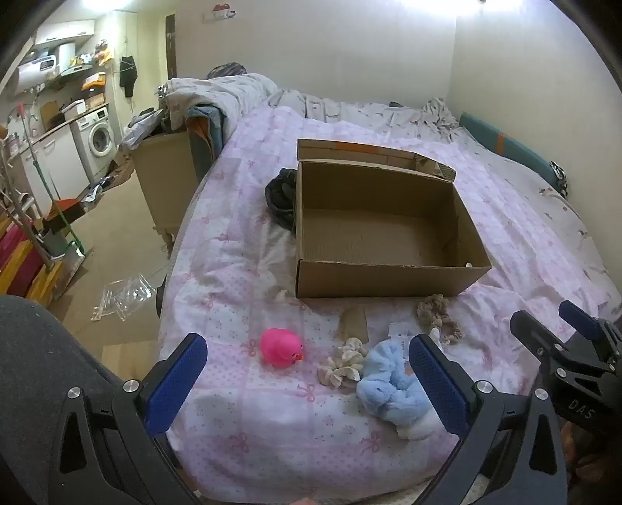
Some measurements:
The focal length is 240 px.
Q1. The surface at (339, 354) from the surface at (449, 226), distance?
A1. 30.9 cm

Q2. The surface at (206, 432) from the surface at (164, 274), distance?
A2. 98.3 cm

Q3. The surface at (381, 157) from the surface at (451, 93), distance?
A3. 164.9 cm

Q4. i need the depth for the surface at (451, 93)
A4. 128.1 cm

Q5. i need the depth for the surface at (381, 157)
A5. 51.3 cm

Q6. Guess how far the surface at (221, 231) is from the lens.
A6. 39.9 cm

